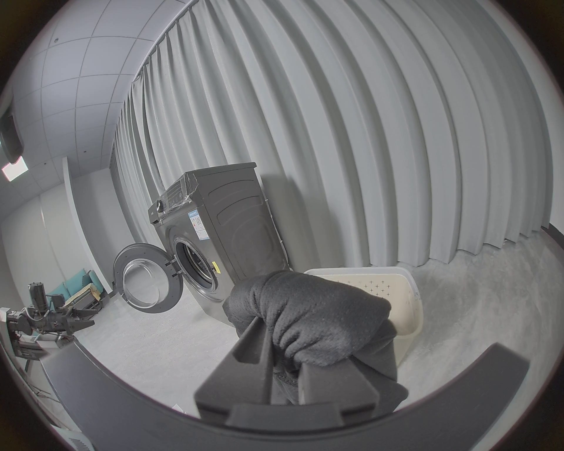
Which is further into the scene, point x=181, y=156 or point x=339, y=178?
point x=181, y=156
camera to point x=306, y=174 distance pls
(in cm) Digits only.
83
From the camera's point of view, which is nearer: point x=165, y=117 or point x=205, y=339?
point x=205, y=339
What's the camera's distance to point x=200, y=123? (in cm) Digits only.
94
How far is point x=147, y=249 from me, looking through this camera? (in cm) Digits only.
68
